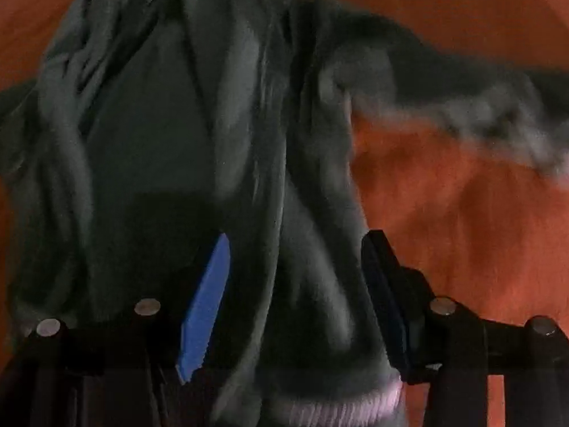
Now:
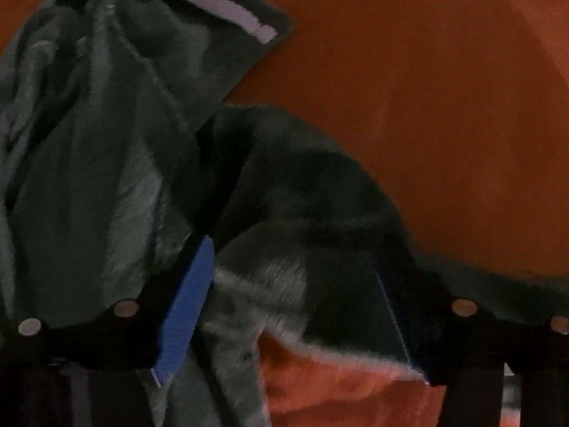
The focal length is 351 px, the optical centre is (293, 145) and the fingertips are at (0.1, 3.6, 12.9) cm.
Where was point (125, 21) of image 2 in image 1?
out of view
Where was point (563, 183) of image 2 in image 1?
[539, 26]
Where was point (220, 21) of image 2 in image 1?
out of view
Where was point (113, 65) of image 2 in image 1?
out of view
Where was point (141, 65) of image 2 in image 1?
out of view
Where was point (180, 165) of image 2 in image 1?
[272, 36]
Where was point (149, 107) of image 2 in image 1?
[243, 2]
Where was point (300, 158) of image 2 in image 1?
[357, 22]
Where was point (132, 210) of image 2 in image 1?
[239, 70]
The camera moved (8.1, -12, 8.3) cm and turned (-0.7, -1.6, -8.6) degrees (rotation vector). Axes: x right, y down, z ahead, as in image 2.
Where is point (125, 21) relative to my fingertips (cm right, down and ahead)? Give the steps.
Same point in image 1: out of view, so can't triangulate
Estimated depth ≈ 25.6 cm
Right of the camera ≈ -14.1 cm
Down from the camera ≈ -10.4 cm
From the fingertips = (right, down, depth) − fingertips = (-14.1, -10.4, 25.6) − (0.1, 3.6, 12.9) = (-14.2, -14.0, 12.7) cm
Between the fingers? no
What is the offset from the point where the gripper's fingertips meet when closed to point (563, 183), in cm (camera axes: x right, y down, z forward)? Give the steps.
Same point in image 1: (539, 26)
Lens distortion: too large to triangulate
Estimated depth ≈ 20.2 cm
Right of the camera ≈ 19.9 cm
Down from the camera ≈ 2.8 cm
From the fingertips = (right, down, depth) − fingertips = (19.9, 2.8, 20.2) − (0.1, 3.6, 12.9) = (19.8, -0.8, 7.3) cm
Between the fingers? no
